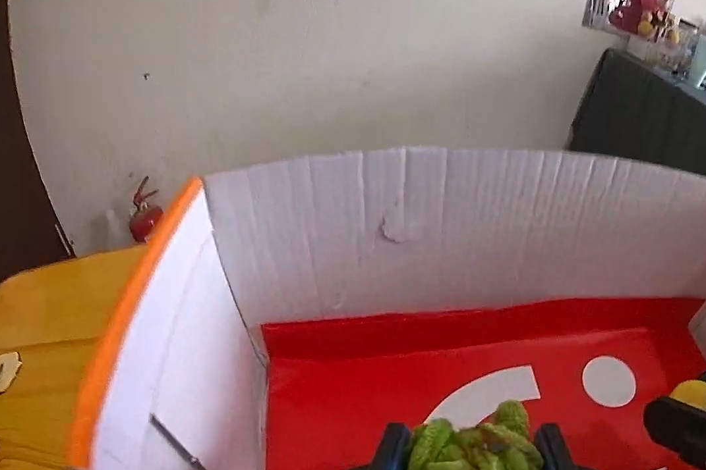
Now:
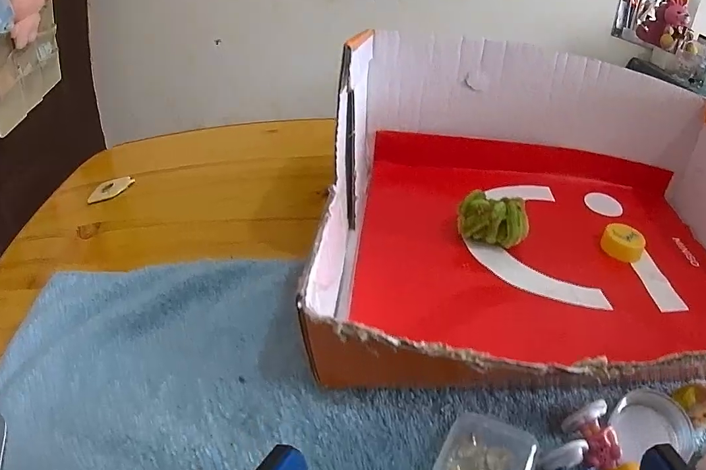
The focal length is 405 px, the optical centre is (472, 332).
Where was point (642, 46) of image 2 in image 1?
[617, 34]
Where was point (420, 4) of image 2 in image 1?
[362, 8]
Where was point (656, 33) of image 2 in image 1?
[633, 20]
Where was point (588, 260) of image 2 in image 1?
out of view
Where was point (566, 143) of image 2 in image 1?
[555, 292]
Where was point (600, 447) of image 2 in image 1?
out of view
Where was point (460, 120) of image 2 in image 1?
[381, 292]
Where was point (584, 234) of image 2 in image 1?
out of view
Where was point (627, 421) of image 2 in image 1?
out of view
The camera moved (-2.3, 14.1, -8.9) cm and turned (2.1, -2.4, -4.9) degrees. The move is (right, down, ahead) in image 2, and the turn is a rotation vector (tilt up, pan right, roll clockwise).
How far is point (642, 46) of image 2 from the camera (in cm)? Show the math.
In image 1: (617, 34)
Lens distortion: too large to triangulate
Estimated depth: about 100.9 cm
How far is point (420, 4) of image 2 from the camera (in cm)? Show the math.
In image 1: (362, 8)
Lens distortion: too large to triangulate
Estimated depth: about 85.7 cm
